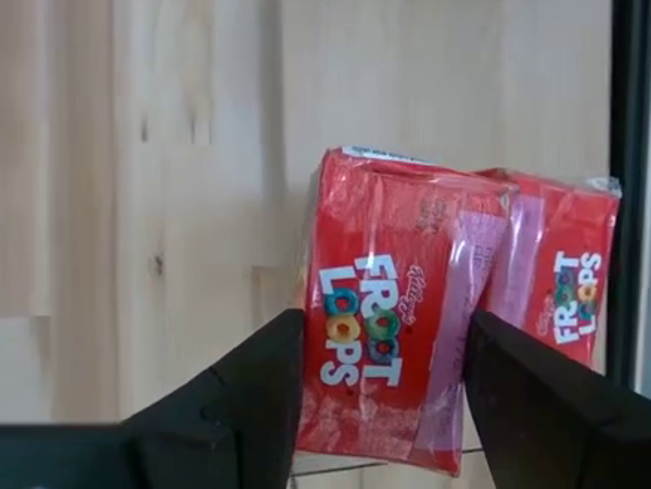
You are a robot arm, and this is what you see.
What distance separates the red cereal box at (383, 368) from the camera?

~0.103 meters.

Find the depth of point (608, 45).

~0.318 meters.

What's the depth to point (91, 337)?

~0.268 meters.

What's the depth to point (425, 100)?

~0.285 meters.

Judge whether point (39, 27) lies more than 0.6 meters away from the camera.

No.

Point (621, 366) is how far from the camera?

~0.342 meters.

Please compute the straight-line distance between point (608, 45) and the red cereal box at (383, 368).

~0.322 meters.

